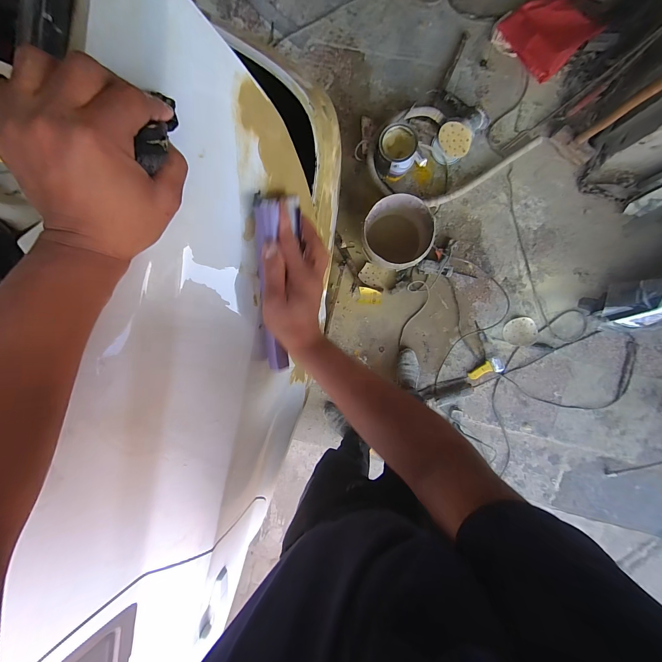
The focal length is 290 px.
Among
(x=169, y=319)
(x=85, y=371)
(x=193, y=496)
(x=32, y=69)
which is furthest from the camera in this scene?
(x=193, y=496)

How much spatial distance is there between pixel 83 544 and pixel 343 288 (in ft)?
3.79

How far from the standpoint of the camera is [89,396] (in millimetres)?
292

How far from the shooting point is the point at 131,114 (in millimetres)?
211

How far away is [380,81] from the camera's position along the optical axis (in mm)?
1271

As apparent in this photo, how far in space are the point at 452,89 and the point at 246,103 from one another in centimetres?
138.9

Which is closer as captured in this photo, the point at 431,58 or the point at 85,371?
the point at 85,371

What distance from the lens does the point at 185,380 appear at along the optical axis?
36.5 cm

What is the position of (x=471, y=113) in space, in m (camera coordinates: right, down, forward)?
(0.576, -0.892, 1.186)

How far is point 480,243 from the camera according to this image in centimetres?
128.6

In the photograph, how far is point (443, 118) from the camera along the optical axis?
1184mm

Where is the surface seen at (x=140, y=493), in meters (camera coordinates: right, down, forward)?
(-0.245, 0.208, 0.372)

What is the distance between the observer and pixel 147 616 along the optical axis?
58.0 centimetres

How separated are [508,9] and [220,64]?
1.68 meters

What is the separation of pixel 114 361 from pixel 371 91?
4.954 ft

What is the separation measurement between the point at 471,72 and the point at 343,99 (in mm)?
557

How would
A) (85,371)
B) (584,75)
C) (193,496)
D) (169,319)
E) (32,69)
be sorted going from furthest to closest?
(584,75) → (193,496) → (169,319) → (85,371) → (32,69)

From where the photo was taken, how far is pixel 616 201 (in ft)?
4.05

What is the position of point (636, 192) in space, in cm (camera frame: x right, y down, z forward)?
(125.5, -56.8, 119.0)

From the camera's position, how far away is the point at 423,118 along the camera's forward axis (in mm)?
1235

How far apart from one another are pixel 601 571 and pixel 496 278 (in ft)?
4.03

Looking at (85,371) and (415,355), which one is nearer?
(85,371)
